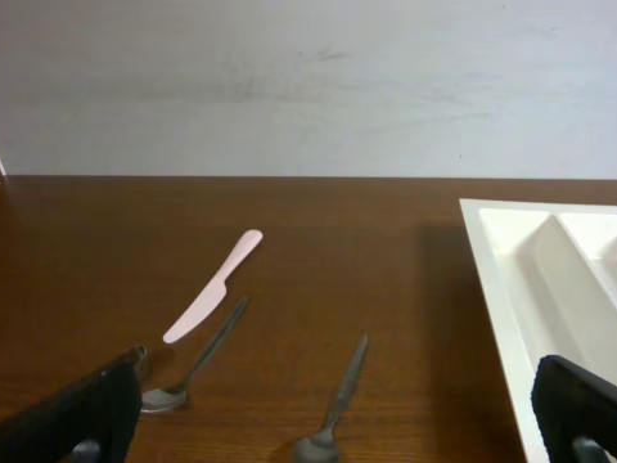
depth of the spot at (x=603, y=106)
20.8 inches
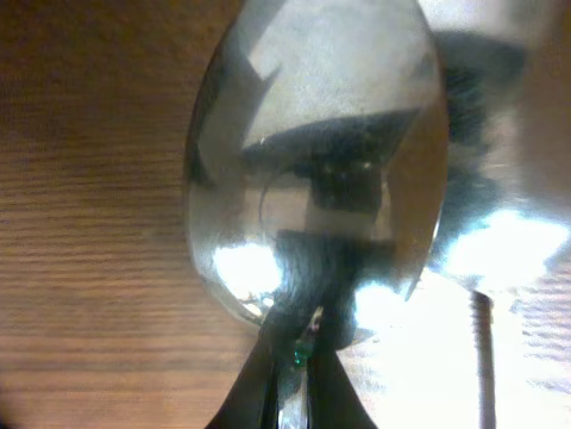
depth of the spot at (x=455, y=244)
3.6 inches
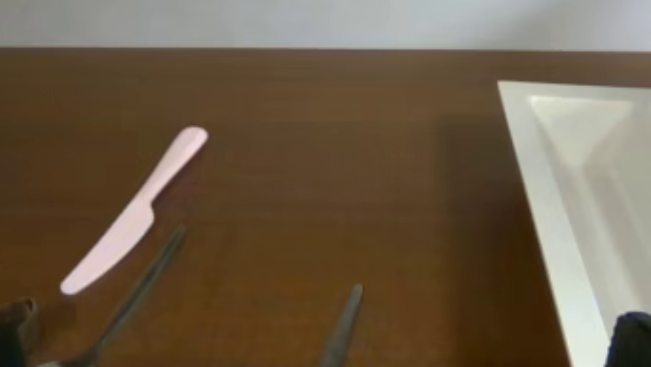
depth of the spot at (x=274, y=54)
23.6 inches
